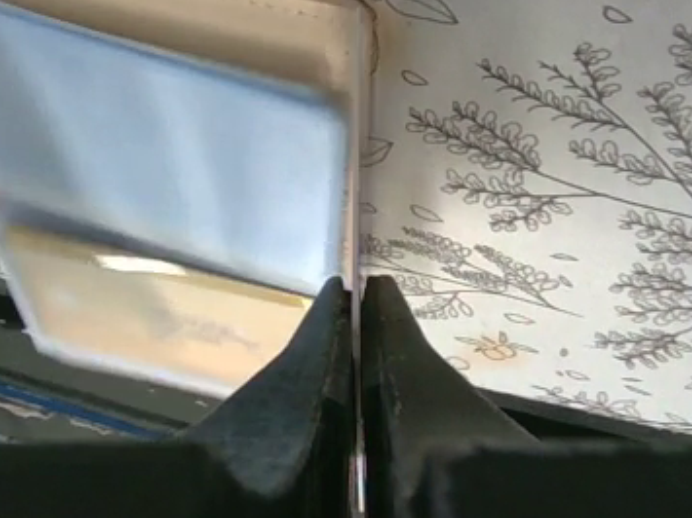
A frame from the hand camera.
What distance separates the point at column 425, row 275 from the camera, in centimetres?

19.3 cm, roughly.

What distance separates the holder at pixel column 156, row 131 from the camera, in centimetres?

16.9 cm, roughly.

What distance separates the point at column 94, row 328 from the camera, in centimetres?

24.1 cm, roughly.

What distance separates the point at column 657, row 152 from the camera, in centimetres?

13.9 cm, roughly.

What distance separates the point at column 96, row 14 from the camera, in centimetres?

15.4 cm, roughly.

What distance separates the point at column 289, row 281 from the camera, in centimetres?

19.2 cm, roughly.

